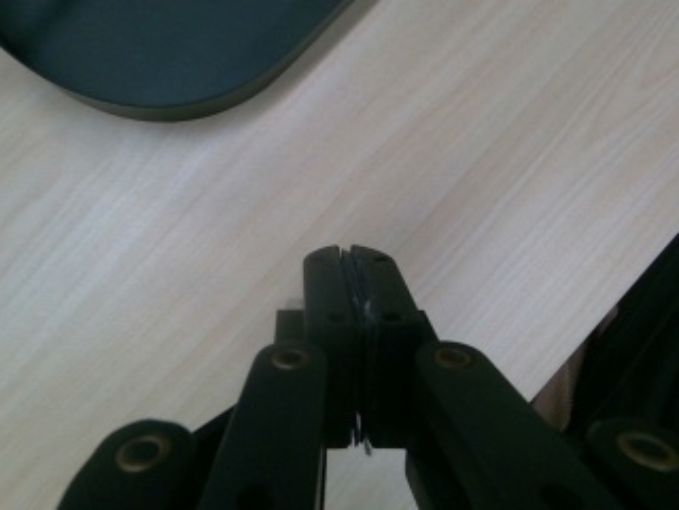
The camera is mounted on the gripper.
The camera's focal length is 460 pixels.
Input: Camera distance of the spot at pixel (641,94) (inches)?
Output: 9.7 inches
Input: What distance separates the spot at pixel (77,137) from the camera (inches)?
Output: 7.4 inches
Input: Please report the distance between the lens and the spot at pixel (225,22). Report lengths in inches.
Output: 7.8 inches
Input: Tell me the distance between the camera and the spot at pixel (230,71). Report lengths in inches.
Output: 7.9 inches
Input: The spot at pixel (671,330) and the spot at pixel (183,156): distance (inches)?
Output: 12.0 inches
